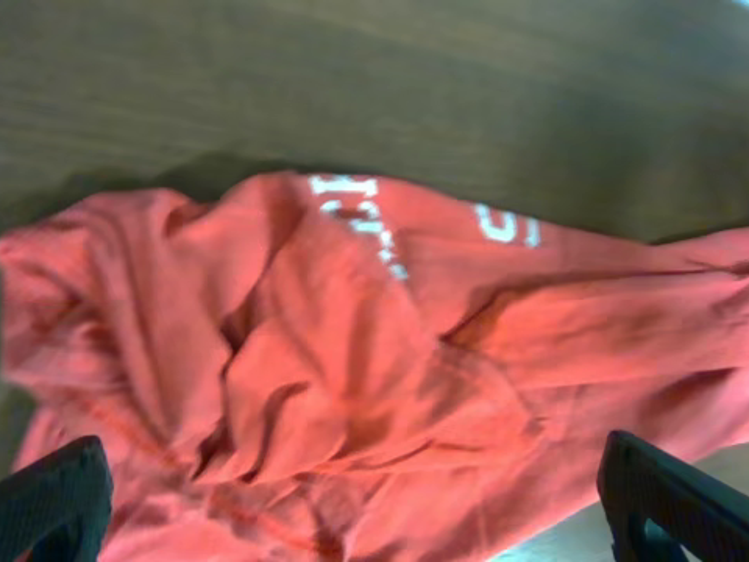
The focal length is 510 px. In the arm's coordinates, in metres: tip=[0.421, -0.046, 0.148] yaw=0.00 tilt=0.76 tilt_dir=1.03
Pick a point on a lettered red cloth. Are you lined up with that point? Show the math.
Lettered red cloth: at (351, 353)
Where the gripper would land if lowered vertically: (222, 413)
Gap right in the picture: about 0.065 m
Gap up in the picture: about 0.026 m
Picture right, in the arm's axes = (cos(yaw), sin(yaw)) = (cos(0.00), sin(0.00)) = (1.000, 0.000)
Picture up, in the arm's axes = (-sin(yaw), cos(yaw)) = (0.000, 1.000)
Move = gap right * picture right + gap up * picture up = 0.065 * (1.000, 0.000) + 0.026 * (0.000, 1.000) = (0.065, 0.026) m
Goal = tip + move = (0.421, -0.046) + (0.065, 0.026) = (0.486, -0.020) m
Distance to move = sqrt(0.065^2 + 0.026^2) = 0.070 m
Lined up (within 0.02 m)? 0.070 >= 0.02, so no
